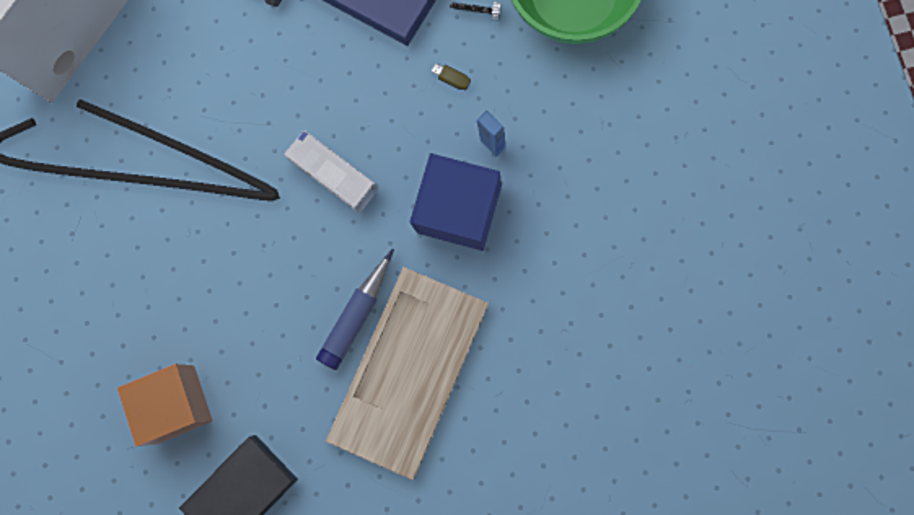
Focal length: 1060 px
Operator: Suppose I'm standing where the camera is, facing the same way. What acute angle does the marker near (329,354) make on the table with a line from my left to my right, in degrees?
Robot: Approximately 60°
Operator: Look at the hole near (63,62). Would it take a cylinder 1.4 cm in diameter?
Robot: Yes
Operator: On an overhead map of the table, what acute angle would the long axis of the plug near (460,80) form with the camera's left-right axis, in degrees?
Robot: Approximately 28°
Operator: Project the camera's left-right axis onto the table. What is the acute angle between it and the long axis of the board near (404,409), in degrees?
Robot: Approximately 66°
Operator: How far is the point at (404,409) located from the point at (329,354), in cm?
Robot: Approximately 6.6 cm
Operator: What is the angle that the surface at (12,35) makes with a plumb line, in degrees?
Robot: Approximately 0°
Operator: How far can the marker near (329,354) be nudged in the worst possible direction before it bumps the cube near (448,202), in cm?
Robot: Approximately 2.0 cm
